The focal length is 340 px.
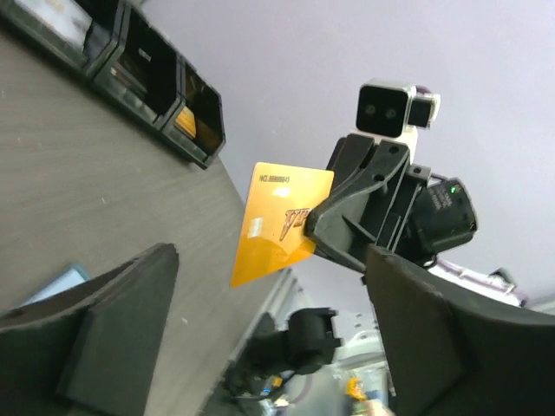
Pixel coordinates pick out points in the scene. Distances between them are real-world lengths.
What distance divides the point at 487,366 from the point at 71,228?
0.411 m

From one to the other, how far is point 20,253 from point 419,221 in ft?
1.229

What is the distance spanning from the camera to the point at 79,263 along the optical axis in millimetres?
365

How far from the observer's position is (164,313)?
12.9cm

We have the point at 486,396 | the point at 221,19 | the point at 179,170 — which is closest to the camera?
the point at 486,396

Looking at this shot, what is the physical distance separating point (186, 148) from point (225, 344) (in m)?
0.333

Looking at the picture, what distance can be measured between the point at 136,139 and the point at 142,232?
0.166 meters

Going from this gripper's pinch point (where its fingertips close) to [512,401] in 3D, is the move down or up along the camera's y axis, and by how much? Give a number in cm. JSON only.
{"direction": "down", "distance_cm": 1.7}

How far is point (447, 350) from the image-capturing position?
7.9cm

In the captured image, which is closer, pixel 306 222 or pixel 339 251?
pixel 306 222

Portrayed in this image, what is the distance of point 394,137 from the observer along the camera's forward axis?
0.955ft

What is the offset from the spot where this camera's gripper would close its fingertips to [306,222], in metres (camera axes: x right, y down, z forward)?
(0.019, -0.011, 0.041)

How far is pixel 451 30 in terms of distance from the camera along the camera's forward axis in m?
0.643

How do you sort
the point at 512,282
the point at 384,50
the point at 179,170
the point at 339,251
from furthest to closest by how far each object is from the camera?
the point at 384,50, the point at 179,170, the point at 512,282, the point at 339,251

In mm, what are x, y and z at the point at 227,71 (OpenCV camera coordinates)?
(-115, -313, 768)

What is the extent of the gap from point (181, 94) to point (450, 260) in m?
0.653

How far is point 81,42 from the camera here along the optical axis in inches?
19.24

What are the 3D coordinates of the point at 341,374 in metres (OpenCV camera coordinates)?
(0.159, 0.417, 0.854)

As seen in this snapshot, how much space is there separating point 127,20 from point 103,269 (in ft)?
1.221

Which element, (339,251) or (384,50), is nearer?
(339,251)

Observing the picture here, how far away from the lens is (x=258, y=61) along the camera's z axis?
2.450 ft

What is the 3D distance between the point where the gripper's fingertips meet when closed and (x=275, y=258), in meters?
0.026

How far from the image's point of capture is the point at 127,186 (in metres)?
0.478

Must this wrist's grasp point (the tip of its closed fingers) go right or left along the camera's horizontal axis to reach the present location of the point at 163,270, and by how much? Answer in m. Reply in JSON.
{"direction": "left", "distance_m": 0.040}

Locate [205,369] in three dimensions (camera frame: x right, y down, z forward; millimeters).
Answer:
(-99, 219, 464)

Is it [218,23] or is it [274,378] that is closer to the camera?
[274,378]

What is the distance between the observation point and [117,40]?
464 millimetres
